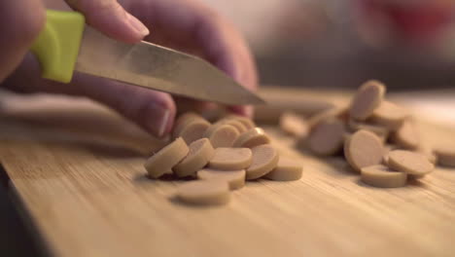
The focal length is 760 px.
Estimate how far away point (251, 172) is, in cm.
31.0
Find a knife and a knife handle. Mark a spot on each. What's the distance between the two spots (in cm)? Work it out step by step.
Knife: at (129, 62), depth: about 31.8 cm
Knife handle: at (59, 44), depth: about 29.7 cm
Offset across the image: about 2.5 cm
Depth offset = 31.8 - 29.7 = 2.1 cm
Total distance = sqrt(offset across the image^2 + depth offset^2) = sqrt(2.5^2 + 2.1^2) = 3.3 cm
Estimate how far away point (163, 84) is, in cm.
33.0
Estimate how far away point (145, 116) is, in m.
0.357
